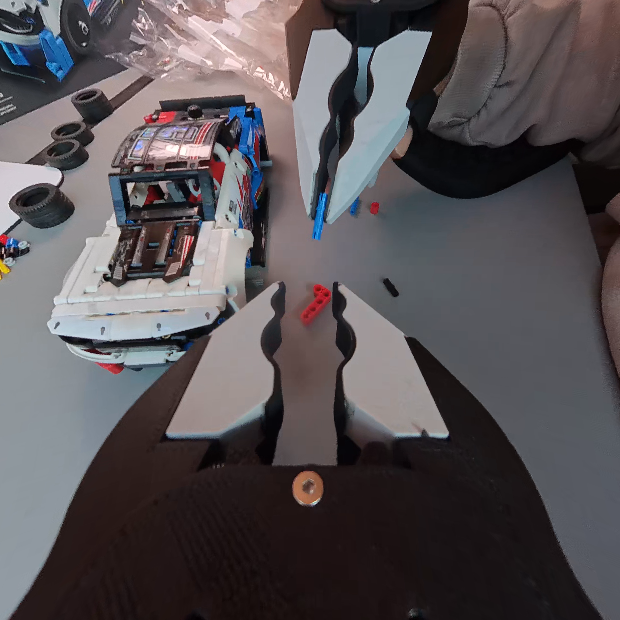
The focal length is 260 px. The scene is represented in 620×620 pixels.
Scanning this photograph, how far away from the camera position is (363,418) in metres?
0.068

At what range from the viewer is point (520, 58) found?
19.2 cm

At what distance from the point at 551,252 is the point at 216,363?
0.888ft

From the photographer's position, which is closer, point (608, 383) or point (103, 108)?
point (608, 383)

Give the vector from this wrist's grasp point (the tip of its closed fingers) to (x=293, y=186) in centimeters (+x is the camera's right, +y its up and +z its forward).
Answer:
(-1.7, 11.5, 12.1)

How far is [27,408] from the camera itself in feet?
0.563

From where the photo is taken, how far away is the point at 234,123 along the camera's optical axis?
9.11 inches

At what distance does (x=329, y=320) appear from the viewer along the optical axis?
7.61 inches

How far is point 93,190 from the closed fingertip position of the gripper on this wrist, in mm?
296

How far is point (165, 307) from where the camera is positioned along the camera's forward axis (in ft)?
0.495

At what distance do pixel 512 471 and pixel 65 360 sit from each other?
256 millimetres

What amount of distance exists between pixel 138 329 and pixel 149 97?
441 millimetres

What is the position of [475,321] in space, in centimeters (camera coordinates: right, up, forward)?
(11.9, -0.8, 18.7)

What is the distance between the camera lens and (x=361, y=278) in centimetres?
21.1

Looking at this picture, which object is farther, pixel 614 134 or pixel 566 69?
pixel 614 134

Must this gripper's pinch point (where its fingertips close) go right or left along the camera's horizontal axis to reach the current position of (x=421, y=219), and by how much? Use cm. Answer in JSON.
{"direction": "right", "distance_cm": 10.3}

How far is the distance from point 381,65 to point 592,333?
21.5cm

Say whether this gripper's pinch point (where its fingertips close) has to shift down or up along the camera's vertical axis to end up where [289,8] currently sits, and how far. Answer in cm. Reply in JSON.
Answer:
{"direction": "up", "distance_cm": 47.3}

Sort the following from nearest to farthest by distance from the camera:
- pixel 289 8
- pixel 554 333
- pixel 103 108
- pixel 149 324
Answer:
1. pixel 149 324
2. pixel 554 333
3. pixel 103 108
4. pixel 289 8

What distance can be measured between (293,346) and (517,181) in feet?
0.892

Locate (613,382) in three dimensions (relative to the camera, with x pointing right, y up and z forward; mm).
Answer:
(188, -45, 161)

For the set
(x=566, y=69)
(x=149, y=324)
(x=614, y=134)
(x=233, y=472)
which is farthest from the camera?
(x=614, y=134)

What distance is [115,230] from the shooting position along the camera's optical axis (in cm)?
18.3

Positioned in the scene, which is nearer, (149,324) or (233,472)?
(233,472)

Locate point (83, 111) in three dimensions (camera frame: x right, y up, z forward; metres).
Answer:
(-0.309, 0.271, 0.355)

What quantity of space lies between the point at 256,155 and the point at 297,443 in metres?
0.240

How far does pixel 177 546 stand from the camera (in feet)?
0.140
